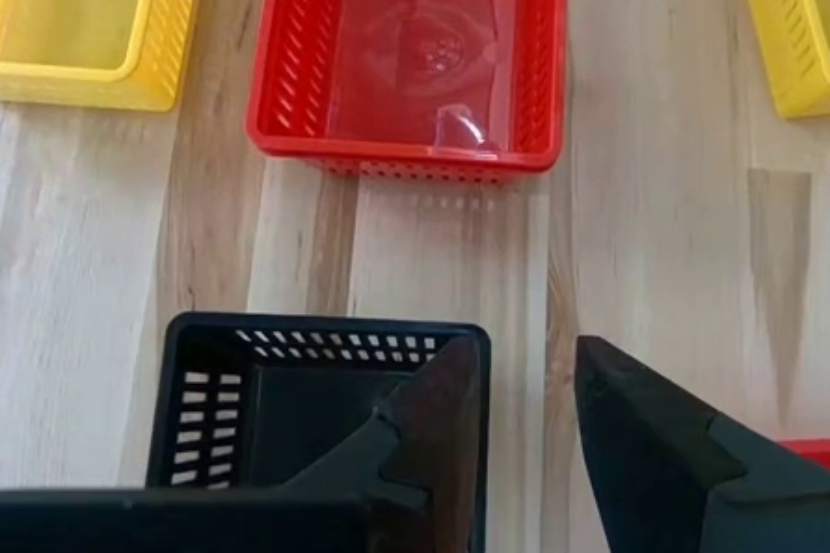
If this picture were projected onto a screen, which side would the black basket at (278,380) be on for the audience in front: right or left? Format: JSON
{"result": "left"}
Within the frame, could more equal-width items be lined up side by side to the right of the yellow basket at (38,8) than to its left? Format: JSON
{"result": "yes"}
